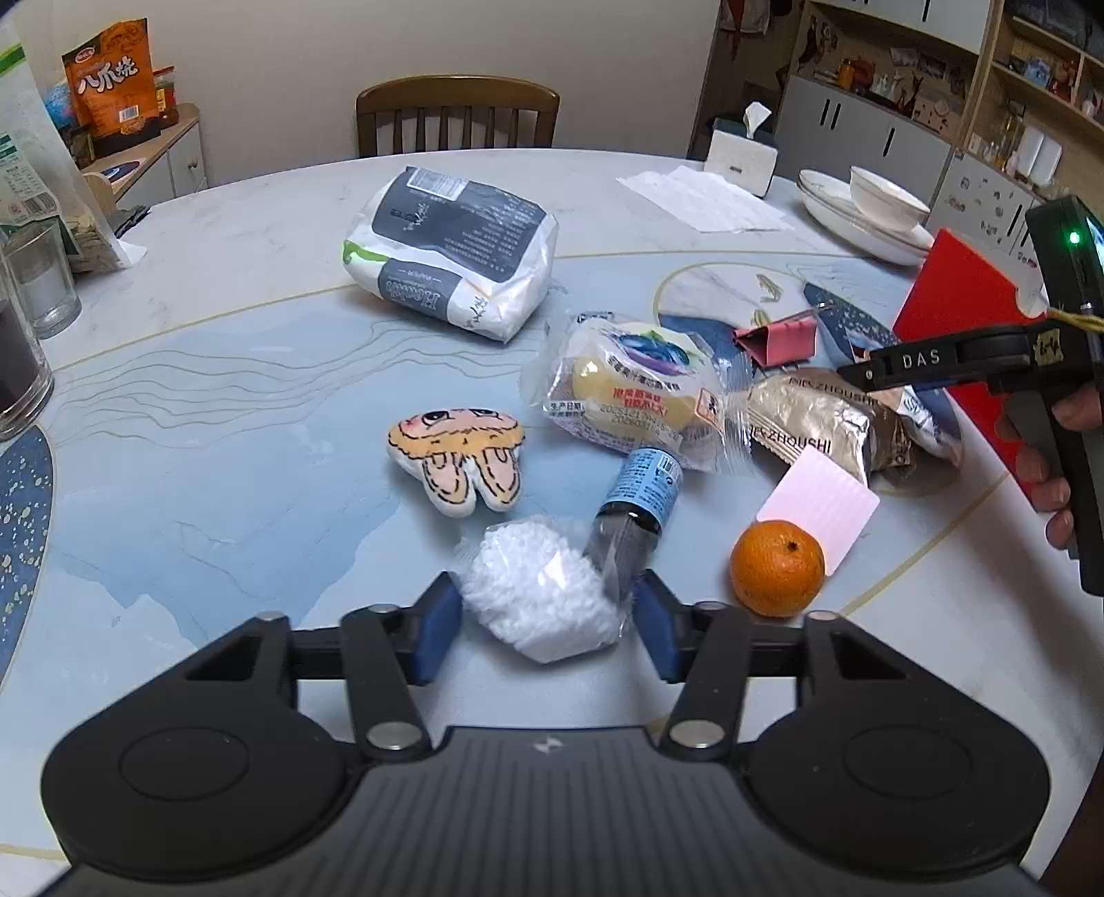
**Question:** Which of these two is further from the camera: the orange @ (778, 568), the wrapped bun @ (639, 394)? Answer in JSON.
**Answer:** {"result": "wrapped bun"}

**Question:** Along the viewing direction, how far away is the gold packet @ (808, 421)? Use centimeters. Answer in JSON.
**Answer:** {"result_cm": 21.9}

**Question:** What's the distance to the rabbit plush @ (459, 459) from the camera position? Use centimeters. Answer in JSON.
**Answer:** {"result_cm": 17.8}

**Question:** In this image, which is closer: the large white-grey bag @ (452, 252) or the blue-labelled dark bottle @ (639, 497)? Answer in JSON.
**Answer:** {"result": "blue-labelled dark bottle"}

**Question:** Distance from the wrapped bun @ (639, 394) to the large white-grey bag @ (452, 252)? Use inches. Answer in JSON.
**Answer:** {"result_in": 5.8}

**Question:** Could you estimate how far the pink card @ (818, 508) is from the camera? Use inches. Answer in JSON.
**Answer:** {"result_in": 7.6}

